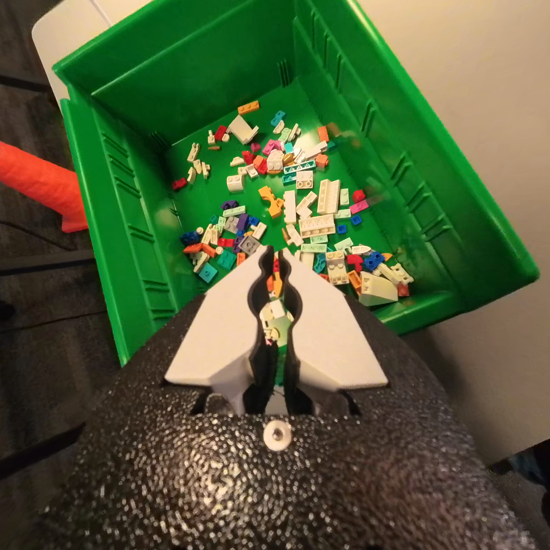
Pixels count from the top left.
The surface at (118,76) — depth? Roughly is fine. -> 20 cm
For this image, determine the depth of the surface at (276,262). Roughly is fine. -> 22 cm
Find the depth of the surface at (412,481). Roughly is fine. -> 4 cm
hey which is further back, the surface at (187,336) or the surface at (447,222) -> the surface at (447,222)
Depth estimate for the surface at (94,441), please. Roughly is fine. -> 5 cm
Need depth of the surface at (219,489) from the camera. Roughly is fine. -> 4 cm
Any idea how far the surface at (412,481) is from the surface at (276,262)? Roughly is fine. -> 18 cm
